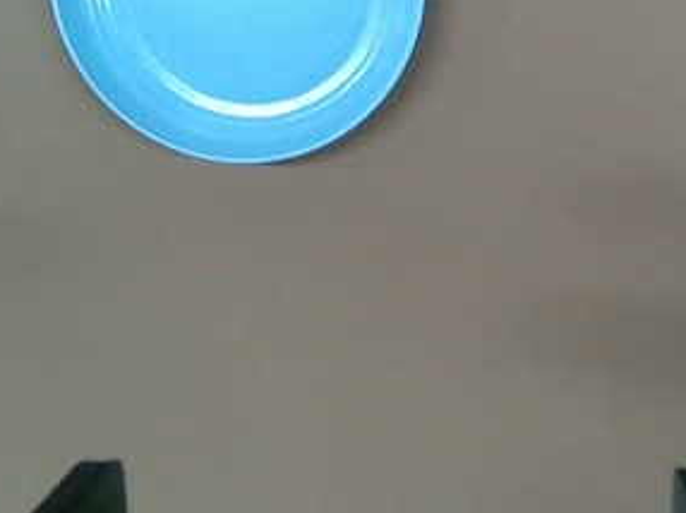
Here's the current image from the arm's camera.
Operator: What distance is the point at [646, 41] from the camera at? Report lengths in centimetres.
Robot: 49.2 cm
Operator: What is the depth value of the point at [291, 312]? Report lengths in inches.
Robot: 22.3 in
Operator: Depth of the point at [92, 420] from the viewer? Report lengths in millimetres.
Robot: 605 mm
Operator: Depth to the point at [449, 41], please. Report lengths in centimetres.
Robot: 50.7 cm
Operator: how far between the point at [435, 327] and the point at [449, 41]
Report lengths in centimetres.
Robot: 16.9 cm
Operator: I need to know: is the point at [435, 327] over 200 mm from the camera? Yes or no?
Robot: Yes
